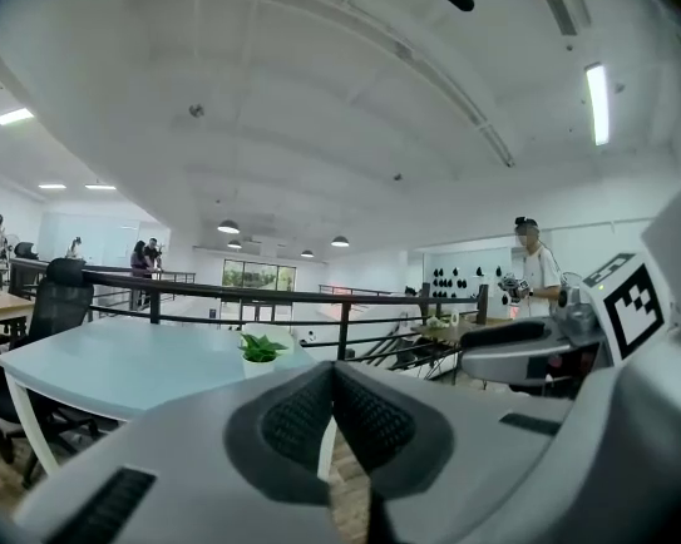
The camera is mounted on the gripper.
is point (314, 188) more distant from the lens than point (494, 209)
Yep.
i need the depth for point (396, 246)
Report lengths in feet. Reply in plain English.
The camera depth at point (396, 246) is 16.4 feet.
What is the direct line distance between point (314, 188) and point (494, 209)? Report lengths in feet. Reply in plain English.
As the crow flies, point (314, 188) to point (494, 209) is 13.6 feet.
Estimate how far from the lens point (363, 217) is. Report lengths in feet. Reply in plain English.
The distance between the camera and point (363, 217) comes out to 20.4 feet.
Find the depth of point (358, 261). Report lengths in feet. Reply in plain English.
Measured from the camera, point (358, 261) is 21.3 feet away.
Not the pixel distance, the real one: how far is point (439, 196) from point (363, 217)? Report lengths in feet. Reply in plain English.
Going straight from point (439, 196) to point (363, 217) covers 8.9 feet.
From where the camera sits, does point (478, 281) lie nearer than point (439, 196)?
Nope.
